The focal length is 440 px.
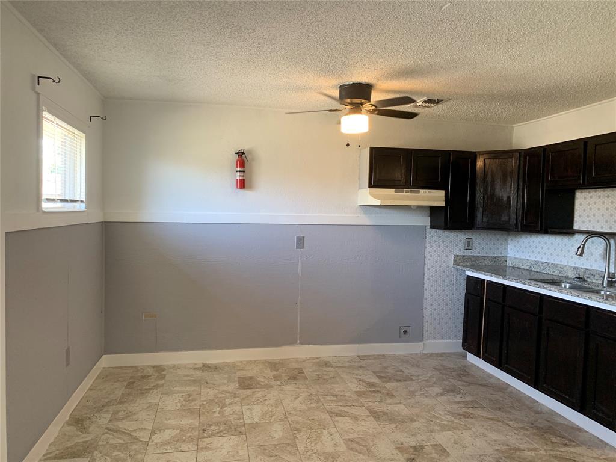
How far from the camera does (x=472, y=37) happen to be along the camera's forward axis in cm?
244

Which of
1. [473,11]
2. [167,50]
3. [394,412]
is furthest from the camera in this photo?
[394,412]

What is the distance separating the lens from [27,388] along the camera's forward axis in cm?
244

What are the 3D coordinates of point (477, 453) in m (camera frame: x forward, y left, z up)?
(2.76, -1.05, -1.38)

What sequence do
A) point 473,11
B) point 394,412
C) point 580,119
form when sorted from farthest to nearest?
point 580,119 → point 394,412 → point 473,11

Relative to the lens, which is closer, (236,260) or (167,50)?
(167,50)

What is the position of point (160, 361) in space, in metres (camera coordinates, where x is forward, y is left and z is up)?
(4.19, 1.39, -1.23)

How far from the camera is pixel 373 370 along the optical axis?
4152mm

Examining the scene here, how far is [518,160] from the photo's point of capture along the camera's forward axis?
13.6 ft

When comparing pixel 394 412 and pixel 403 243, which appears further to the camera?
pixel 403 243

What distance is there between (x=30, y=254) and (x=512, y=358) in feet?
11.9

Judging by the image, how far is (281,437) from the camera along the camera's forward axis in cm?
291

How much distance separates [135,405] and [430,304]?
2.99 meters

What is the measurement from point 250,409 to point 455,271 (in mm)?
2627

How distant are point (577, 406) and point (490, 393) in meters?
0.72

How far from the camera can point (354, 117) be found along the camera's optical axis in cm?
325

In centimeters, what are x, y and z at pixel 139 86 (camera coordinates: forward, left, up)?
(357, 136, 116)

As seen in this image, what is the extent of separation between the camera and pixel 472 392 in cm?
370

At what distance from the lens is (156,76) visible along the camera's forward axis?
3291 millimetres

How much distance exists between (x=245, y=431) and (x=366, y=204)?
237cm

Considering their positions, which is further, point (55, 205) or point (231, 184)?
point (231, 184)

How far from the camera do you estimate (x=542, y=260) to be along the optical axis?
4.37m

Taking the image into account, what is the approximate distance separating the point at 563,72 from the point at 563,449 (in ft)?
8.09
